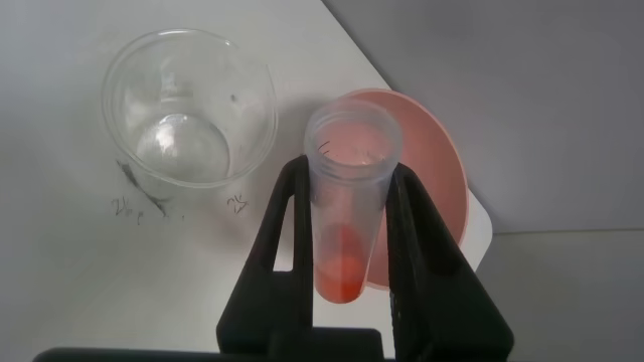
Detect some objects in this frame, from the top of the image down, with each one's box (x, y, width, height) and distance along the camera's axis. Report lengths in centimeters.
clear plastic cup: [102, 29, 176, 159], 25.4 cm
pink bowl: [344, 88, 124, 200], 28.7 cm

